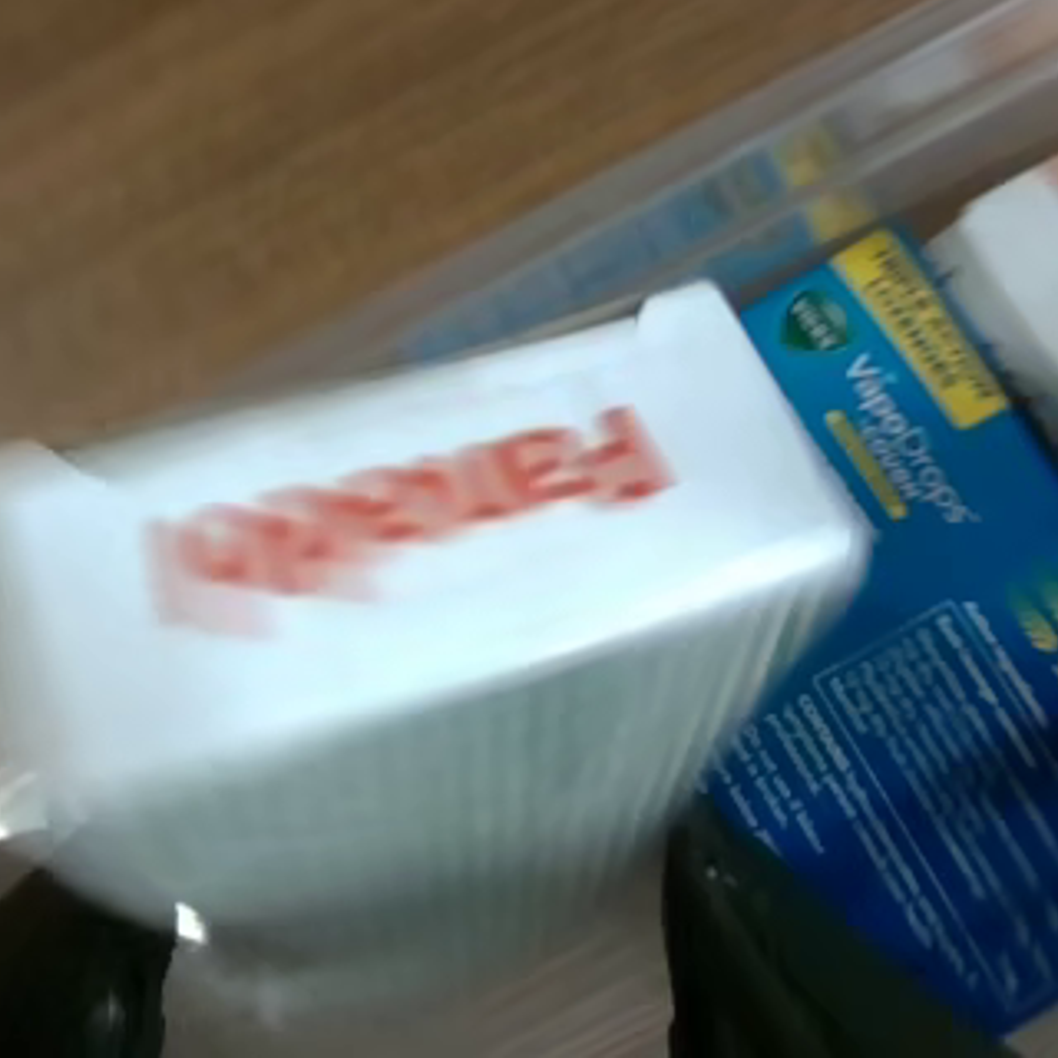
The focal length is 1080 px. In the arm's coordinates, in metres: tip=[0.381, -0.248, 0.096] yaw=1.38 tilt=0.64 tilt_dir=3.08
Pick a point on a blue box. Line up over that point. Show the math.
Blue box: pixel (1000, 772)
Going straight down, the gripper lands at: (417, 843)
Gap right in the image ~ 0.077 m
Gap up in the image ~ 0.002 m
Image right, in the arm's axes = (cos(yaw), sin(yaw)) = (cos(1.38), sin(1.38)) = (0.190, 0.982)
Image up, in the arm's axes = (-sin(yaw), cos(yaw)) = (-0.982, 0.190)
Move = gap right * image right + gap up * image up = 0.077 * (0.190, 0.982) + 0.002 * (-0.982, 0.190) = (0.013, 0.076) m
New position = tip + move = (0.381, -0.248) + (0.013, 0.076) = (0.394, -0.172) m
Distance to move = sqrt(0.013**2 + 0.076**2) = 0.077 m
Lined up to begin with (within 0.02 m)? 0.077 >= 0.02, so no
